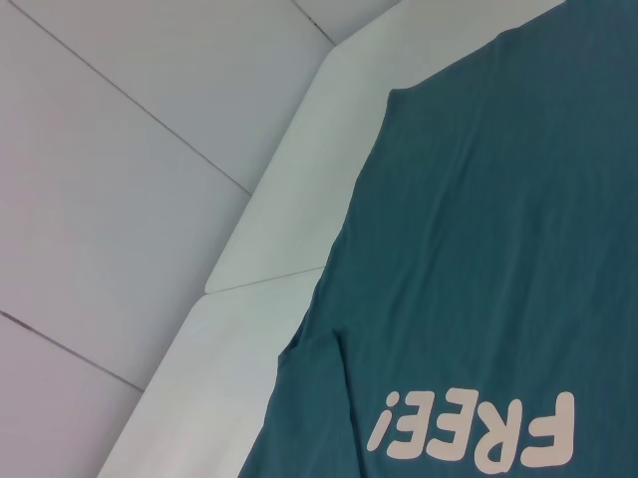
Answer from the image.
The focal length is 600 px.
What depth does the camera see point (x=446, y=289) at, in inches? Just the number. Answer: 20.6
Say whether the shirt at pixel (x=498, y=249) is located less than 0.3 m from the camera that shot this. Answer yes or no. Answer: No.
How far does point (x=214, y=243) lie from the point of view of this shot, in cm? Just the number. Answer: 104.1
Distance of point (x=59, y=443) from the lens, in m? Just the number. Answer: 0.871
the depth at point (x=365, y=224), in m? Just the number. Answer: 0.697
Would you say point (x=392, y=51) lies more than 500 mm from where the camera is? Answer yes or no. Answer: Yes.
